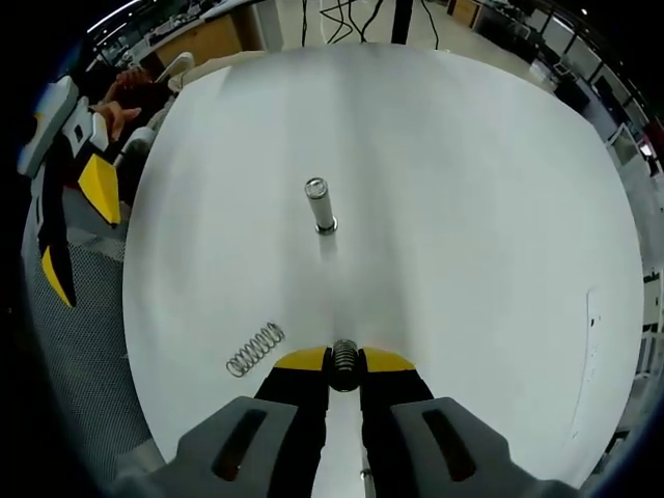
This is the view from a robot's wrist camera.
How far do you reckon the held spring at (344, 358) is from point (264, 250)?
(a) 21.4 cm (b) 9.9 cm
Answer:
(b) 9.9 cm
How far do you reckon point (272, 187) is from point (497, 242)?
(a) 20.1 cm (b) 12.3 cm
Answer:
(a) 20.1 cm
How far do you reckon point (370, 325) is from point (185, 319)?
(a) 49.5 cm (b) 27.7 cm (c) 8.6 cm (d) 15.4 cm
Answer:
(d) 15.4 cm
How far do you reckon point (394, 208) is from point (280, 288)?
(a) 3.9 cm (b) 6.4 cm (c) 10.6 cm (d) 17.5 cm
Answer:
(c) 10.6 cm
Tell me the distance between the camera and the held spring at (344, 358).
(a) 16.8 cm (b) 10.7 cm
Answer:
(b) 10.7 cm
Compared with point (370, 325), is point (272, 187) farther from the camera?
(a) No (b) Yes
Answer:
(b) Yes
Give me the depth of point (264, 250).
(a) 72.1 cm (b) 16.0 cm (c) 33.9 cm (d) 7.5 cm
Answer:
(b) 16.0 cm
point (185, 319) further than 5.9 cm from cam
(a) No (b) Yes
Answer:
(b) Yes
